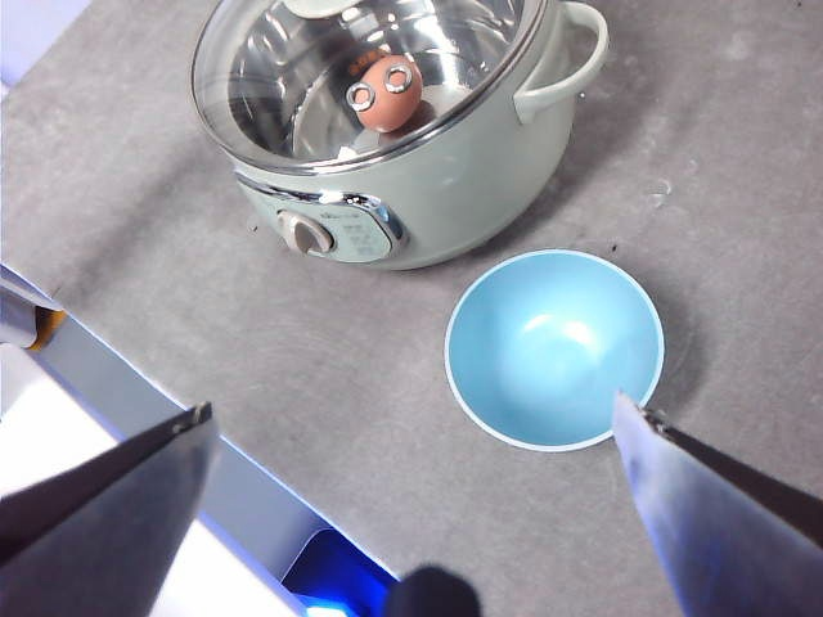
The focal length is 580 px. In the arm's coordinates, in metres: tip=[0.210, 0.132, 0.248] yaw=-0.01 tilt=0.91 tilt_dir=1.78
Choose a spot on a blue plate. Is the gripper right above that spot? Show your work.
Blue plate: at (556, 330)
Spot straight below the gripper: (529, 547)
Error right in the picture ≈ 0.029 m
Error up in the picture ≈ 0.127 m
Picture right, in the arm's axes = (cos(yaw), sin(yaw)) = (cos(-0.01), sin(-0.01)) = (1.000, -0.010)
Picture up, in the arm's axes = (-sin(yaw), cos(yaw)) = (0.010, 1.000)
Move = error right × picture right + error up × picture up = 0.029 × (1.000, -0.010) + 0.127 × (0.010, 1.000) = (0.030, 0.127) m
Target = tip + move = (0.210, 0.132) + (0.030, 0.127) = (0.240, 0.259) m
Distance to move = √(0.030² + 0.127²) = 0.130 m
Lined up (within 0.02 m)? 0.130 ≥ 0.02, so no
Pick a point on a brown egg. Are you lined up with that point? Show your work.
Brown egg: at (383, 109)
Spot straight below the gripper: (529, 547)
Error right in the picture ≈ -0.072 m
Error up in the picture ≈ 0.282 m
Picture right, in the arm's axes = (cos(yaw), sin(yaw)) = (cos(-0.01), sin(-0.01)) = (1.000, -0.010)
Picture up, in the arm's axes = (-sin(yaw), cos(yaw)) = (0.010, 1.000)
Move = error right × picture right + error up × picture up = -0.072 × (1.000, -0.010) + 0.282 × (0.010, 1.000) = (-0.069, 0.283) m
Target = tip + move = (0.210, 0.132) + (-0.069, 0.283) = (0.141, 0.415) m
Distance to move = √((-0.069)² + 0.283²) = 0.291 m
Lined up (within 0.02 m)? 0.291 ≥ 0.02, so no
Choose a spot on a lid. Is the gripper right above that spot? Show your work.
Lid: at (275, 71)
Spot straight below the gripper: (529, 547)
Error right in the picture ≈ -0.143 m
Error up in the picture ≈ 0.306 m
Picture right, in the arm's axes = (cos(yaw), sin(yaw)) = (cos(-0.01), sin(-0.01)) = (1.000, -0.010)
Picture up, in the arm's axes = (-sin(yaw), cos(yaw)) = (0.010, 1.000)
Move = error right × picture right + error up × picture up = -0.143 × (1.000, -0.010) + 0.306 × (0.010, 1.000) = (-0.140, 0.307) m
Target = tip + move = (0.210, 0.132) + (-0.140, 0.307) = (0.070, 0.439) m
Distance to move = √((-0.140)² + 0.307²) = 0.337 m
Lined up (within 0.02 m)? 0.337 ≥ 0.02, so no
